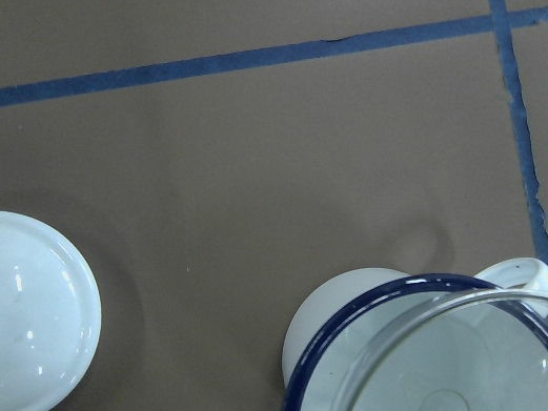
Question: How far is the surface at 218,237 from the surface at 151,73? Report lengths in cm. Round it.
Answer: 9 centimeters

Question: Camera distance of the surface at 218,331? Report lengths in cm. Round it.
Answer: 26 centimeters

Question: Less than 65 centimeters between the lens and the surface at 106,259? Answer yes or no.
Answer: Yes

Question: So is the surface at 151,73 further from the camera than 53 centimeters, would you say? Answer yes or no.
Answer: No

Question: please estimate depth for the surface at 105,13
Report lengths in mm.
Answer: 266 millimeters

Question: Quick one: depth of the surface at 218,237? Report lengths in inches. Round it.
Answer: 10 inches

